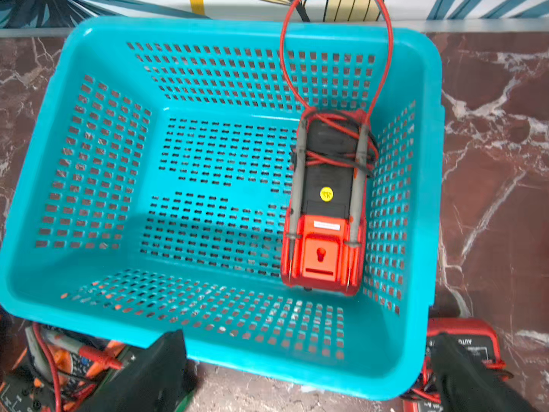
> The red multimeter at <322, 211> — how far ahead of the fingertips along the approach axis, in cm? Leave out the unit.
15.5
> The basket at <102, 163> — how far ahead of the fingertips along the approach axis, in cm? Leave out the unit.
20.4
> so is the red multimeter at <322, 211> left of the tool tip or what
No
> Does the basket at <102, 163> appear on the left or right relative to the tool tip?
left
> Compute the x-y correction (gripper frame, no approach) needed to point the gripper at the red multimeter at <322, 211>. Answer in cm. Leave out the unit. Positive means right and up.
1.6, -3.3
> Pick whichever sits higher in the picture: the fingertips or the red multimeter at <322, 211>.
The red multimeter at <322, 211>
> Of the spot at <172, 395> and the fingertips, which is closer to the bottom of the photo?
The spot at <172, 395>
